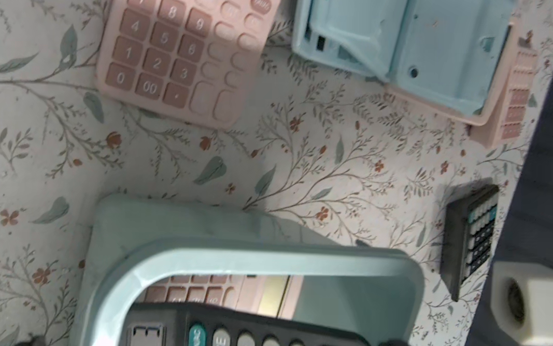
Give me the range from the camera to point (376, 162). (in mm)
Its depth is about 429 millimeters.
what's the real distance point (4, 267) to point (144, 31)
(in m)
Best guess: 0.186 meters.
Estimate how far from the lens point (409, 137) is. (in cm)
The depth is 45.3 centimeters.
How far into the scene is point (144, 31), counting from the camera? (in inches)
Estimated at 8.7 inches.
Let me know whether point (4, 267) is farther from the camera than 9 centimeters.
yes
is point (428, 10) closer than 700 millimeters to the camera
yes
